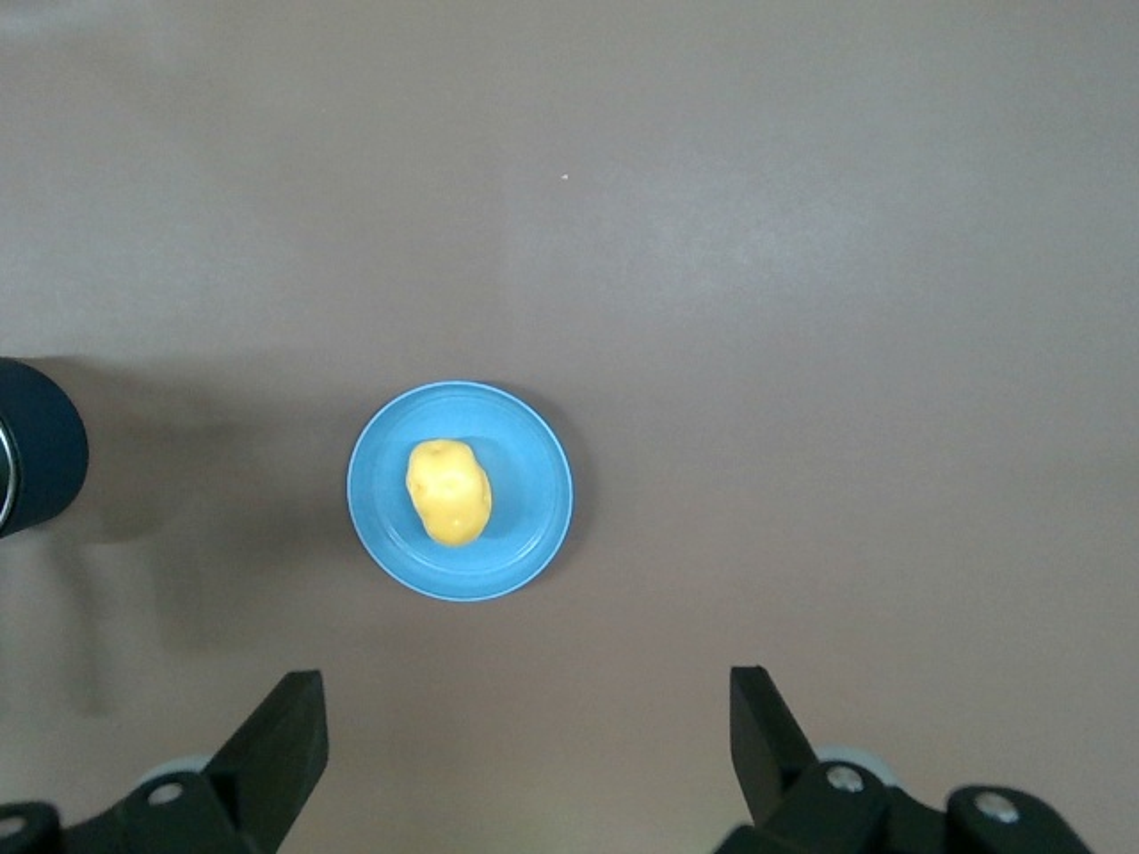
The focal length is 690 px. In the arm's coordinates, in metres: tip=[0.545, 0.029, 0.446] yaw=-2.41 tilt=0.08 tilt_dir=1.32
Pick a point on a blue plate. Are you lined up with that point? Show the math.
Blue plate: at (534, 516)
Going straight down, the gripper lands at: (589, 417)
Offset right in the image ≈ -0.048 m
Offset up in the image ≈ -0.087 m
Image right, in the arm's axes = (cos(yaw), sin(yaw)) = (cos(-2.41), sin(-2.41)) = (-0.744, -0.668)
Image up, in the arm's axes = (-sin(yaw), cos(yaw)) = (0.668, -0.744)
Move = offset right × image right + offset up × image up = -0.048 × (-0.744, -0.668) + (-0.087) × (0.668, -0.744) = (-0.022, 0.097) m
Goal = tip + move = (0.545, 0.029) + (-0.022, 0.097) = (0.523, 0.126) m
Length of the move = √((-0.022)² + 0.097²) = 0.099 m
Lined up (within 0.02 m)? 0.099 ≥ 0.02, so no
